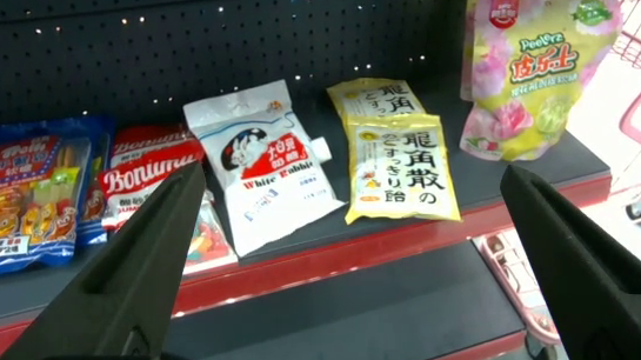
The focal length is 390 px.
From the camera's viewpoint, the closer of the surface at x=344, y=141 and the surface at x=199, y=275 is the surface at x=199, y=275.
Seen from the camera, the surface at x=255, y=305 lies at a depth of 78 cm.
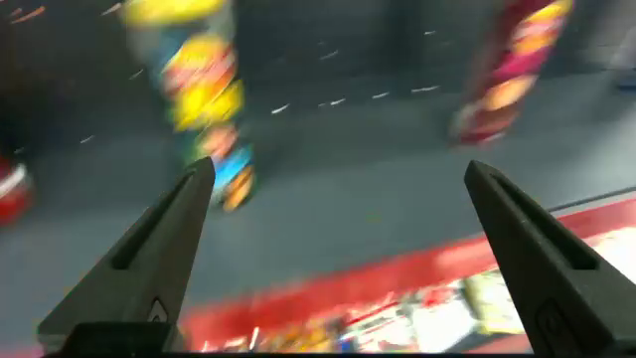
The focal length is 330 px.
From the camera's viewpoint, the closer of the surface at x=177, y=26 and the surface at x=349, y=238 is the surface at x=177, y=26.
Seen from the camera, the surface at x=362, y=303 lies at a depth of 29 cm.
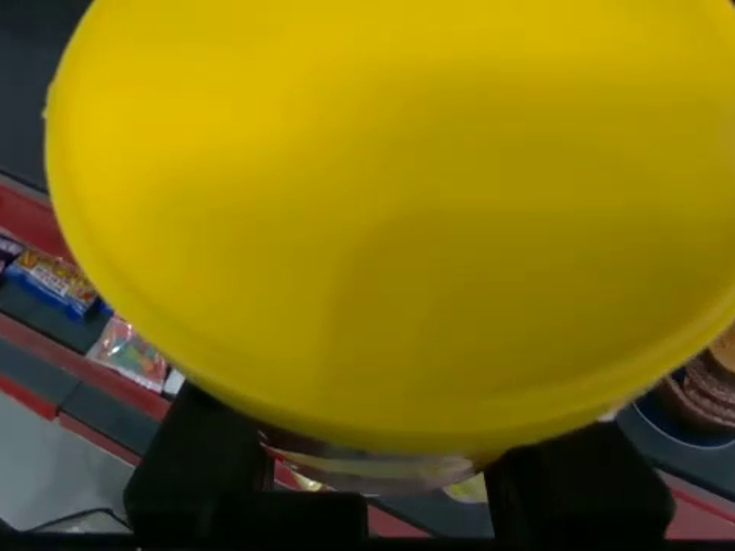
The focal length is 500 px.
From the camera's viewpoint, the closer of the surface at x=669, y=458 and the surface at x=115, y=444 is the surface at x=669, y=458.
Seen from the camera, the surface at x=26, y=508 lies at a depth of 99 cm.
